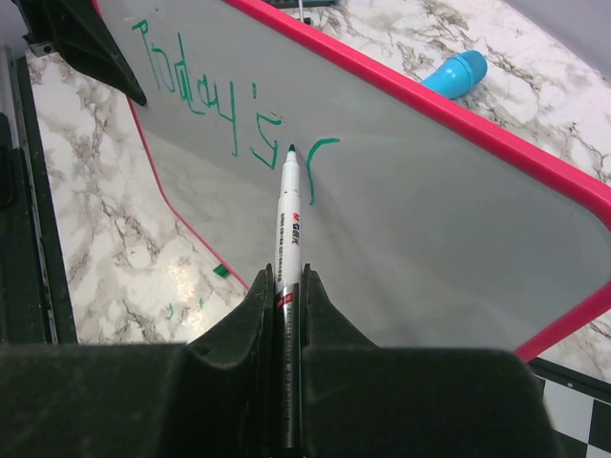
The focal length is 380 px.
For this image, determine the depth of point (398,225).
Roughly 16.0 cm.
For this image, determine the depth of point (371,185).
Roughly 15.9 cm.
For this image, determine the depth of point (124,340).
Roughly 40.8 cm.
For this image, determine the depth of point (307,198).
Roughly 20.1 cm.
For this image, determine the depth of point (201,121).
Roughly 24.8 cm.
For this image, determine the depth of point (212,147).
Roughly 25.8 cm.
